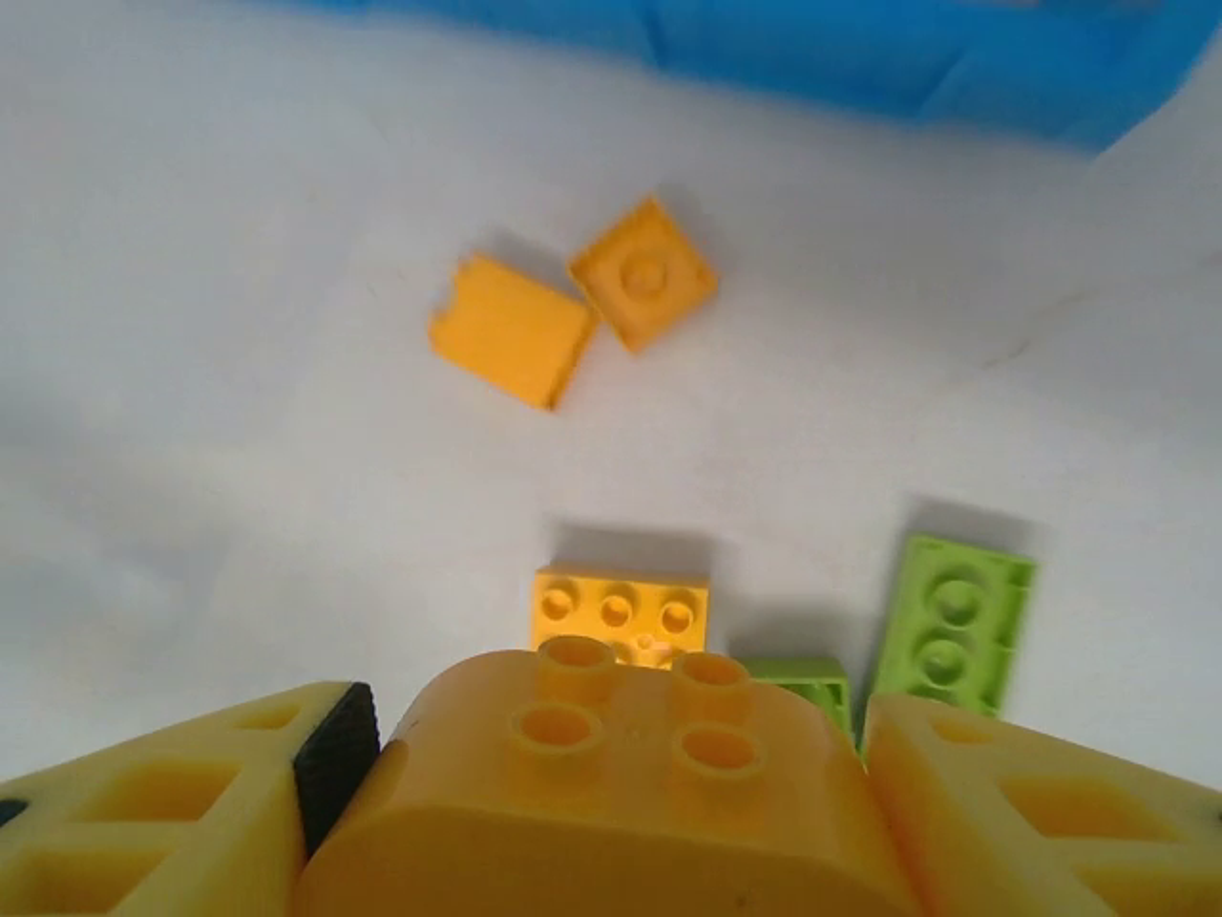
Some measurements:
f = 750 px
Q: Across, is the orange lego near 642,276 bigger than 2 centimetres?
A: yes
Q: i need the depth for the orange lego near 642,276
A: 20.9 centimetres
Q: Give me the depth of the green lego near 961,593.
A: 19.7 centimetres
